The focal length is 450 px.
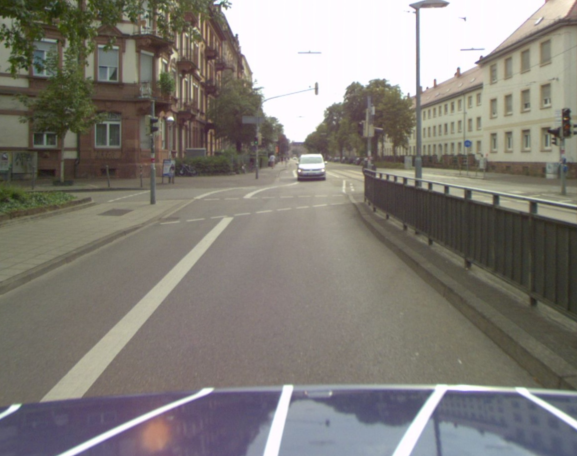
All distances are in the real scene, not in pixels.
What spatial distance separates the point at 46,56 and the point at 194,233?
19107mm

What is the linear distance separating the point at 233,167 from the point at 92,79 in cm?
1362

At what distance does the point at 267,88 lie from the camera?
141 ft

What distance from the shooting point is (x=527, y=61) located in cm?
3272

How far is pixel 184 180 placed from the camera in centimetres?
2724

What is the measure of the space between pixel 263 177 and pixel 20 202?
22.7 metres

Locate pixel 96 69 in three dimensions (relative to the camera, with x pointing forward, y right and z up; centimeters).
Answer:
(2419, -1071, 883)

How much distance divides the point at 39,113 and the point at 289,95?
51.0 ft

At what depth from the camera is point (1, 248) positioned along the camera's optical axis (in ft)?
26.3

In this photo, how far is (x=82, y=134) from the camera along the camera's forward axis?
66.7ft

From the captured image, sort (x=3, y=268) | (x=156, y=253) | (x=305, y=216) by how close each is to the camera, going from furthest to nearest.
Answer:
1. (x=305, y=216)
2. (x=156, y=253)
3. (x=3, y=268)

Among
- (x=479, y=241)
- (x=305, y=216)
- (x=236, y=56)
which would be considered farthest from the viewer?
(x=236, y=56)

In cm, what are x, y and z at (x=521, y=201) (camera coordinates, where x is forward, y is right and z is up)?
(1622, 828, 101)

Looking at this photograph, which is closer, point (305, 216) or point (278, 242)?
point (278, 242)

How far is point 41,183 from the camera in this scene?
22.8m

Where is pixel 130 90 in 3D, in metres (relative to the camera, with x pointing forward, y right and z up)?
(25.11, -9.11, 7.91)

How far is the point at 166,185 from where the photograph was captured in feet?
77.5

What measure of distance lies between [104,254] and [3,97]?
18881mm

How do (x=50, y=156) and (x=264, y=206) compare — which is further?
(x=50, y=156)

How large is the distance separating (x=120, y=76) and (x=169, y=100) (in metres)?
3.05

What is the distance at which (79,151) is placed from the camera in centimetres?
2461

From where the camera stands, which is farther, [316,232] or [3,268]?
[316,232]

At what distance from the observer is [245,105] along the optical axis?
39.5 meters
